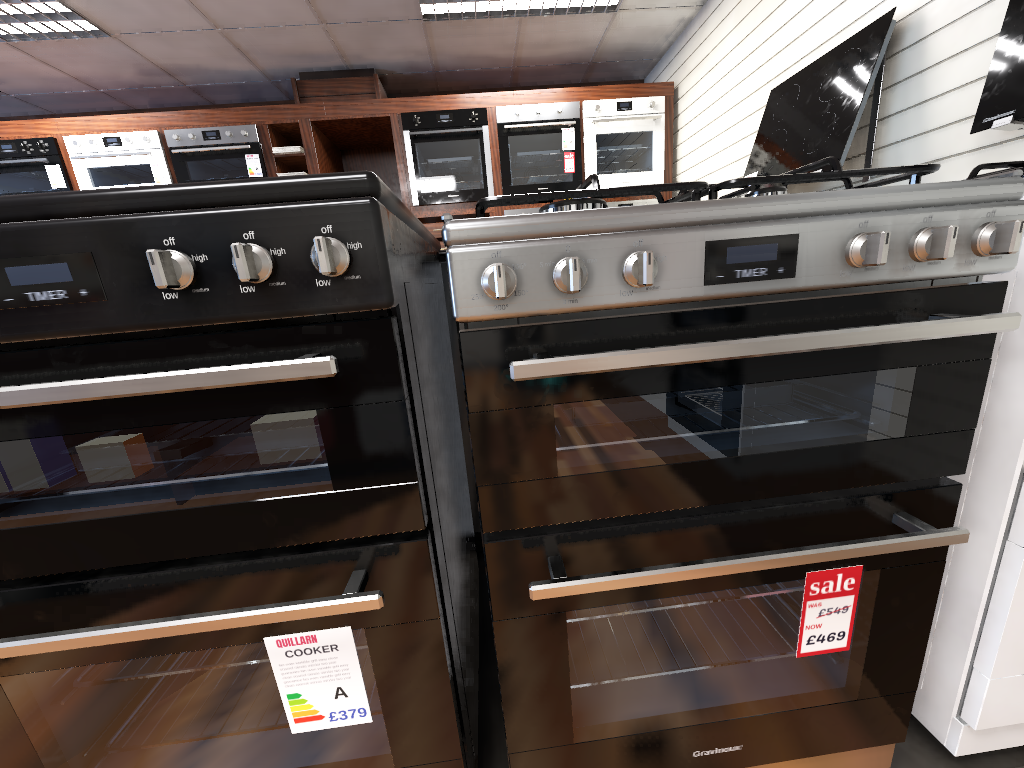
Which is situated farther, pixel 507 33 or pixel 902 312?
pixel 507 33

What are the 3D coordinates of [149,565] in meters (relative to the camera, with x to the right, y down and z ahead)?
(-0.406, 0.203, 0.439)

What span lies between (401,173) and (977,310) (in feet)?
10.084

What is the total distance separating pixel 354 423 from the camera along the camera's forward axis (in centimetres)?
40.4

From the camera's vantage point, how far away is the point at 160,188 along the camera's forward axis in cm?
34.2

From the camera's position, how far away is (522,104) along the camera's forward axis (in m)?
2.770

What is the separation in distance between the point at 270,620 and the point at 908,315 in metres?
0.738

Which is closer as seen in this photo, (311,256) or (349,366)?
(311,256)

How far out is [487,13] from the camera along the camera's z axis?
2389mm

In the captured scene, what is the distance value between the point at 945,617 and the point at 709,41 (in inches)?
123.48

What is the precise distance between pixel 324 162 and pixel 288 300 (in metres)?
3.181

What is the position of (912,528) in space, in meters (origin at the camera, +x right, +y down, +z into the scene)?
(0.469, 0.169, 0.460)

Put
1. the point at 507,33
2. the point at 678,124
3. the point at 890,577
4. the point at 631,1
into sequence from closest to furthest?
1. the point at 890,577
2. the point at 631,1
3. the point at 507,33
4. the point at 678,124

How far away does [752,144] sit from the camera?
2162mm

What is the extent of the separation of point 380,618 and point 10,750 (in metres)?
0.470

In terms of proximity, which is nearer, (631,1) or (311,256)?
(311,256)

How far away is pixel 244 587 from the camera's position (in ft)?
1.442

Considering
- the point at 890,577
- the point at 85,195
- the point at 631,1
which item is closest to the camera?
the point at 85,195

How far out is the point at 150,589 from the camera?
1.414 feet

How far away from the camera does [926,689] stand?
25.77 inches

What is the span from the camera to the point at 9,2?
197.4 cm

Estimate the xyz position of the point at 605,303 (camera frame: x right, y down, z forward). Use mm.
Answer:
(92, -79, 387)

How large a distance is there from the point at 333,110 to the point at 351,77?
34.0 centimetres
